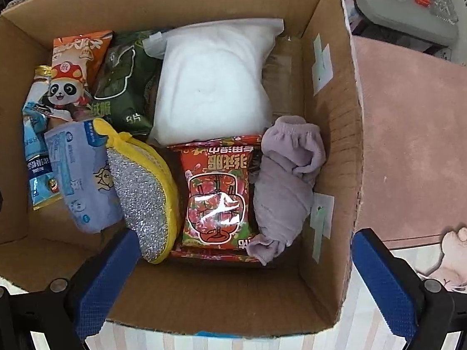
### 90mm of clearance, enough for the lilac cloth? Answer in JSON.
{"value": true}

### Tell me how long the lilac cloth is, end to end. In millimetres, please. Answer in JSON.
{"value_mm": 110}

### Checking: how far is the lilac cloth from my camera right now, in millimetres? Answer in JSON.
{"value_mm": 178}

